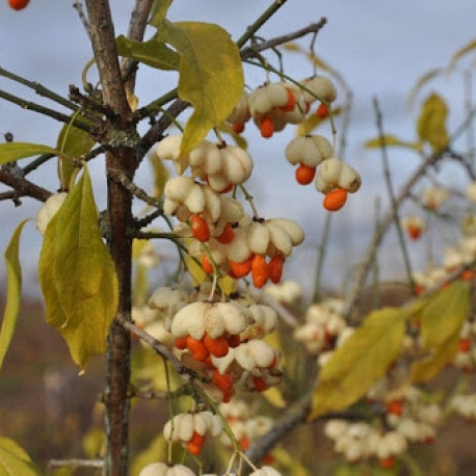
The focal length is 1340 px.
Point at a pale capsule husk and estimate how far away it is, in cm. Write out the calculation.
Position in the image: (49, 210)
Opposite edges: (37, 229), (61, 192)
Size in pixels = sqrt((61 - 37)**2 + (229 - 192)**2) = 44 px
Actual size ~ 1.1 cm
Depth = focal length * actual size / size in pixels = 1340 * 1.1 / 44 = 33.5 cm
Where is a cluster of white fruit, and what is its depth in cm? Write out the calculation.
Position in the image: (215, 339)
Opposite edges: (134, 308), (281, 372)
Size in pixels = sqrt((281 - 134)**2 + (372 - 308)**2) = 160 px
Actual size ~ 4.1 cm
Depth = focal length * actual size / size in pixels = 1340 * 4.1 / 160 = 34.3 cm
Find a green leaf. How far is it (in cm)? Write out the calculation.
Position in the image: (78, 275)
Opposite edges: (82, 367), (84, 167)
Size in pixels = sqrt((84 - 82)**2 + (367 - 167)**2) = 200 px
Actual size ~ 4.7 cm
Depth = focal length * actual size / size in pixels = 1340 * 4.7 / 200 = 31.5 cm
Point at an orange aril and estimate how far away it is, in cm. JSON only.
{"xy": [259, 270], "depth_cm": 32.8}
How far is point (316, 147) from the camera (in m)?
0.352
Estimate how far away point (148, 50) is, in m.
0.318
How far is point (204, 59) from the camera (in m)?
0.299
